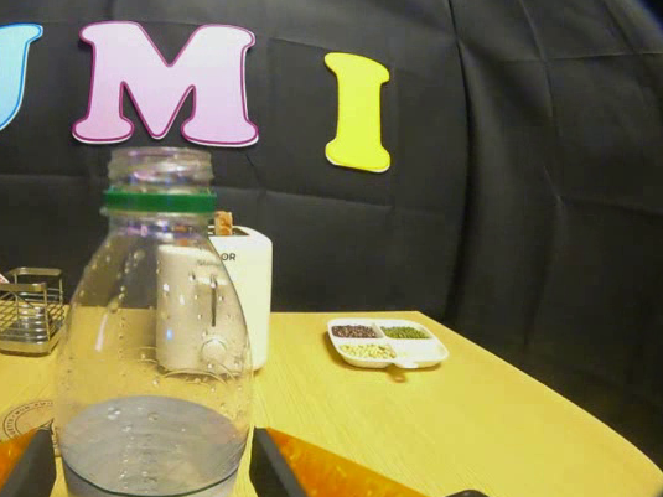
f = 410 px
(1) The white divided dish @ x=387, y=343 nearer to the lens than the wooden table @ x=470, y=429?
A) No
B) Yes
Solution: A) No
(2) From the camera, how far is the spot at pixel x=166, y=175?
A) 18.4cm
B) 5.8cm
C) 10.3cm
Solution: C) 10.3cm
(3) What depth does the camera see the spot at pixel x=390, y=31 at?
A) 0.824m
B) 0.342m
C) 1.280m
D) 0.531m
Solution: A) 0.824m
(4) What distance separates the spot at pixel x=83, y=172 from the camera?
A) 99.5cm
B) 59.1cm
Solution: B) 59.1cm
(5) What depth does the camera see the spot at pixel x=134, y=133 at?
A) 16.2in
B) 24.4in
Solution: B) 24.4in
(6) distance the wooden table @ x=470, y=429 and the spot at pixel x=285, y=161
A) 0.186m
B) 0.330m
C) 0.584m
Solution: C) 0.584m
